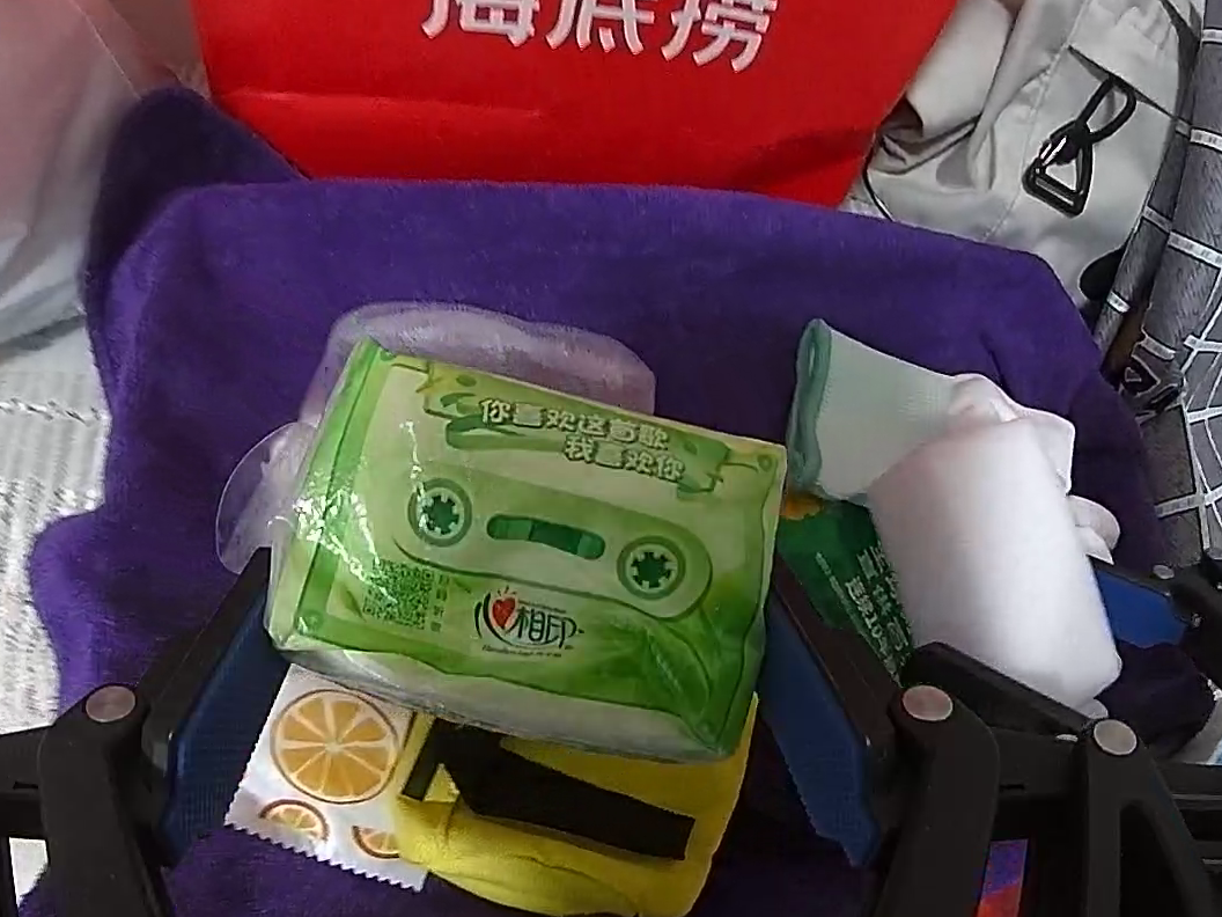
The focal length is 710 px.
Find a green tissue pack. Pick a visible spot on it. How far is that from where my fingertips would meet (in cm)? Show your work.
Where the fingertips would meet: at (516, 561), depth ≈ 13.1 cm
Green tissue pack: at (506, 555), depth ≈ 9.8 cm
Ahead = object depth − fingertip depth = 9.8 − 13.1 = -3.3 cm
Right of the fingertips ≈ -0.1 cm
Down from the fingertips ≈ -0.9 cm
Distance = √(ahead² + right² + down²) = √((-3.3)² + (-0.1)² + (-0.9)²) = 3.4 cm
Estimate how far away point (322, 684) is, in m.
0.15
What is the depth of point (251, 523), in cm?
15.8
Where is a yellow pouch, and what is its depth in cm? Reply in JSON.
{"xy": [551, 874], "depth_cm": 11.3}
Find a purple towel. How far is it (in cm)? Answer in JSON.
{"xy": [223, 268], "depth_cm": 18.1}
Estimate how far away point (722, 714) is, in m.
0.09
